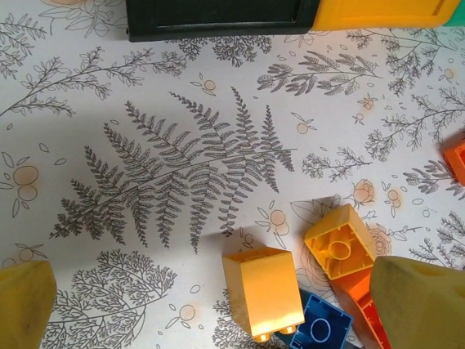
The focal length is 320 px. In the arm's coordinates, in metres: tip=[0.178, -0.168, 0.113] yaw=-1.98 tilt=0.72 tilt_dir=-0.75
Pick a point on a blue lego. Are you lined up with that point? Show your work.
Blue lego: at (324, 331)
Where the gripper would land if it went straight down: (163, 250)
Error right in the picture: about 0.093 m
Error up in the picture: about -0.048 m
Picture right, in the arm's axes = (cos(yaw), sin(yaw)) = (cos(-1.98), sin(-1.98)) = (-0.398, -0.917)
Picture up, in the arm's axes = (-sin(yaw), cos(yaw)) = (0.917, -0.398)
Move = error right * picture right + error up * picture up = 0.093 * (-0.398, -0.917) + (-0.048) * (0.917, -0.398) = (-0.081, -0.066) m
Goal = tip + move = (0.178, -0.168) + (-0.081, -0.066) = (0.097, -0.234) m
Length of the move = sqrt((-0.081)^2 + (-0.066)^2) = 0.104 m
Lined up (within 0.02 m)? 0.104 >= 0.02, so no
